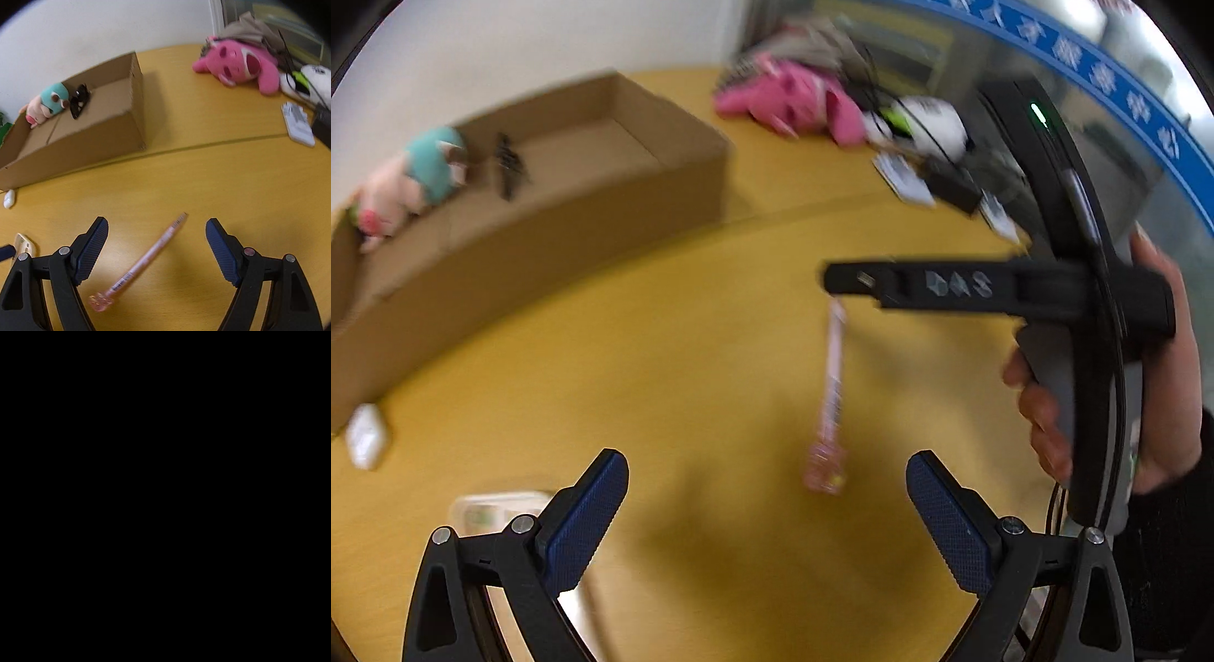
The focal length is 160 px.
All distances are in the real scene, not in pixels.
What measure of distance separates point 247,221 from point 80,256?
6.58 inches

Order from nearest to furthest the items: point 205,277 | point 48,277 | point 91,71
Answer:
1. point 48,277
2. point 205,277
3. point 91,71

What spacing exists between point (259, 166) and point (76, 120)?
402 mm

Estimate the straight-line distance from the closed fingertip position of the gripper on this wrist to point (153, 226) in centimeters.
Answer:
5.1

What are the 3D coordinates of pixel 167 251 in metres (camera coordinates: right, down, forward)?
(0.003, 0.092, 0.150)

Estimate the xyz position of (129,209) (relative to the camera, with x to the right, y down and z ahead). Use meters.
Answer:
(-0.045, 0.055, 0.187)

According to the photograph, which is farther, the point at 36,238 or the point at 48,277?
the point at 36,238

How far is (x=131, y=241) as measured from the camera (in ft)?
0.53

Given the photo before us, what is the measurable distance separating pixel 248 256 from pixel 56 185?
29.3cm

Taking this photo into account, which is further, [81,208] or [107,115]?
[107,115]

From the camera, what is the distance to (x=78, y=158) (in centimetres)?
21.8

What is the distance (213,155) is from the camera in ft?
0.70

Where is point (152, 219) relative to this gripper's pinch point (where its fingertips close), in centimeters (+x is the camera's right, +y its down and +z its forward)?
(-0.8, 1.9, 4.9)

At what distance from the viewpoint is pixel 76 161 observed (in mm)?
224

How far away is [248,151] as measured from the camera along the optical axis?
0.21m

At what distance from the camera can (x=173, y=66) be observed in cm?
45.7

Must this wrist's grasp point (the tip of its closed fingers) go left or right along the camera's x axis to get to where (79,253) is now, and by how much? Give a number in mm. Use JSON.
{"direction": "left", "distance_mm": 40}

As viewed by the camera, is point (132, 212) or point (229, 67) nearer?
point (132, 212)

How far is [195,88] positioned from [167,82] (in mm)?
88

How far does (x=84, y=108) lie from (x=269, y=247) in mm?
485

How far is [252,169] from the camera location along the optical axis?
0.629 feet

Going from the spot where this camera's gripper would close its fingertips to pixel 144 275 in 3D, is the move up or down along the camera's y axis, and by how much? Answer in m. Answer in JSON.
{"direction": "down", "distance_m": 0.073}

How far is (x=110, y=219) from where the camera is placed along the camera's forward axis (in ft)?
0.60

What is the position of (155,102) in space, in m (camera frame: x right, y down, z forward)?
(-0.019, -0.135, 0.319)

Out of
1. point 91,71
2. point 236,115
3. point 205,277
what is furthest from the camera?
point 91,71

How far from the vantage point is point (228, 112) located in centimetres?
26.8

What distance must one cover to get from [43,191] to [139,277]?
0.24 m
